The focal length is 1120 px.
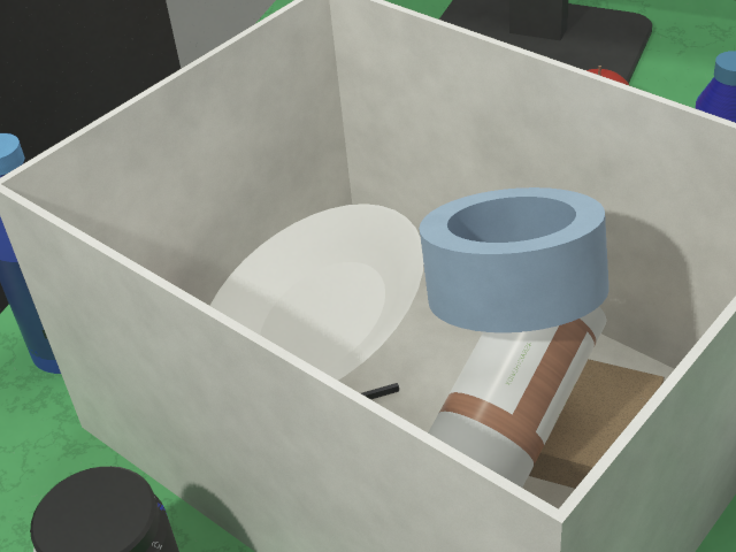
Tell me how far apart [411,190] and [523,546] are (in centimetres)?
44.6

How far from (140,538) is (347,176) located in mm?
409

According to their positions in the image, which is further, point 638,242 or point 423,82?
point 423,82

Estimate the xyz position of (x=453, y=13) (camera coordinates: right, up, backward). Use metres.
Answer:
(0.092, 0.283, -1.197)

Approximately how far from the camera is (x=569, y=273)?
24.26 inches

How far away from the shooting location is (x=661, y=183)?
0.714 meters

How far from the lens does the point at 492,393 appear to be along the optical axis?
640 millimetres

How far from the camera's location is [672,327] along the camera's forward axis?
2.565 ft

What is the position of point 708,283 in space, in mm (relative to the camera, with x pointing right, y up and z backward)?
(227, -5, -735)

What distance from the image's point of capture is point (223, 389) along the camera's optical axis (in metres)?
0.609

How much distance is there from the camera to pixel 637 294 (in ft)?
2.581

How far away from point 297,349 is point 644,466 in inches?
11.26

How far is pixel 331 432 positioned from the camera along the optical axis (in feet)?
1.810

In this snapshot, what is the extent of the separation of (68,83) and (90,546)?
0.965 m

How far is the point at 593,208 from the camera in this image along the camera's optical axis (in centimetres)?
65.2

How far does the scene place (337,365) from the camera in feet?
2.324

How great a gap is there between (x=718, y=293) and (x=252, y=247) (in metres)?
0.354

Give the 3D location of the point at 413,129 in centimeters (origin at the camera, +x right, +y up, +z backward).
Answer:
(3.5, 11.2, -84.8)

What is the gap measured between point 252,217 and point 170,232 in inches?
3.27
